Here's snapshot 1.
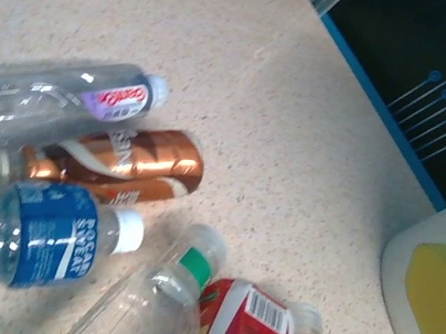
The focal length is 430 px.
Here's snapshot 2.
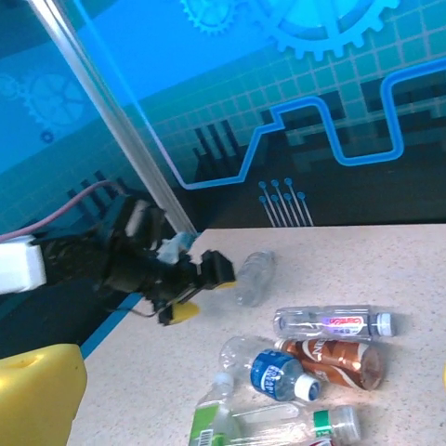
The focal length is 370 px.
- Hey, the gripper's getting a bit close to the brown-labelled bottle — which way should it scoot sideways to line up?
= right
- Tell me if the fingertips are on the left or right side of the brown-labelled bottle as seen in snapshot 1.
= right
